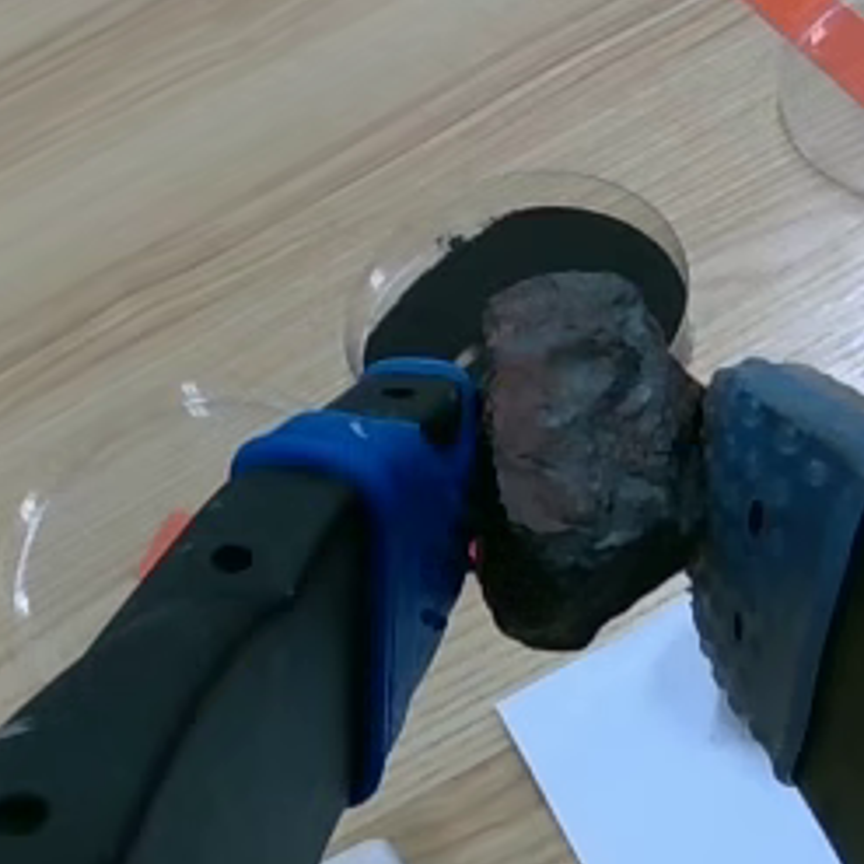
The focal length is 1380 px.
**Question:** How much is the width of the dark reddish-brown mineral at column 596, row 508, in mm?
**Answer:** 23 millimeters.

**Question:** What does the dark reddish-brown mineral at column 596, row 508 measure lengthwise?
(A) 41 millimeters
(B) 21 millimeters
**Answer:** (A)

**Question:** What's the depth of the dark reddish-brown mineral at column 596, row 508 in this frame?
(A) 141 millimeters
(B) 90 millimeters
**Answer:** (A)

